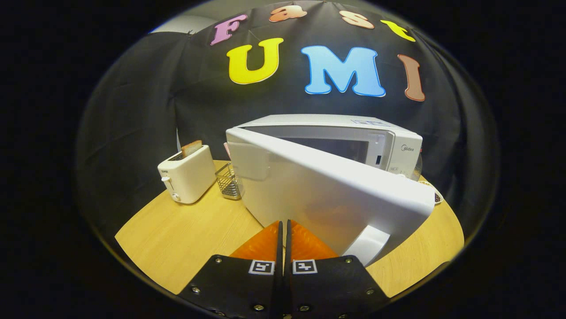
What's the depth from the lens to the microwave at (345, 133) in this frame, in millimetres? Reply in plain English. The microwave at (345, 133) lies at roughly 245mm from the camera.
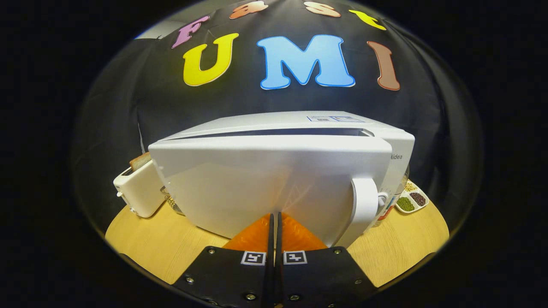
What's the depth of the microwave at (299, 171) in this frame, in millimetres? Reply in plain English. The microwave at (299, 171) lies at roughly 114mm from the camera.
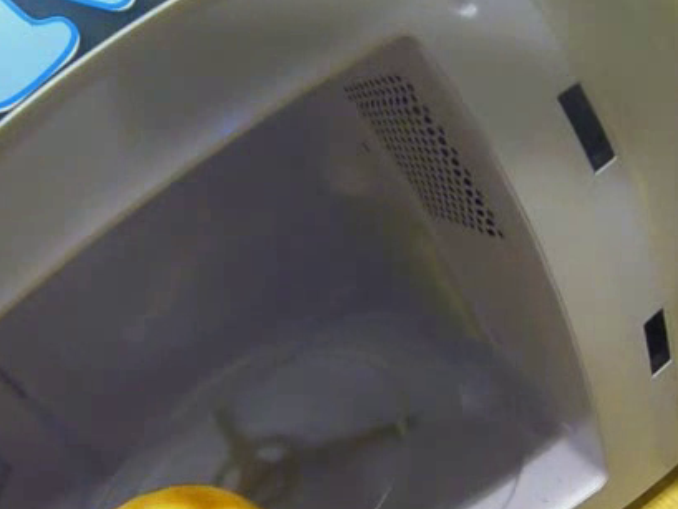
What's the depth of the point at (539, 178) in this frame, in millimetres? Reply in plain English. The point at (539, 178) lies at roughly 123mm from the camera.
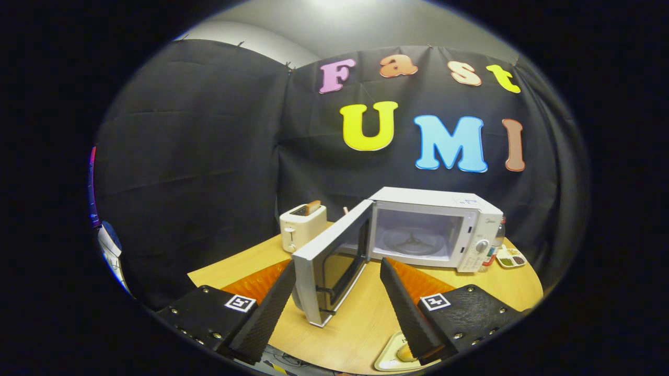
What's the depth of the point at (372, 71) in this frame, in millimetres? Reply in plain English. The point at (372, 71) lies at roughly 752mm from the camera.
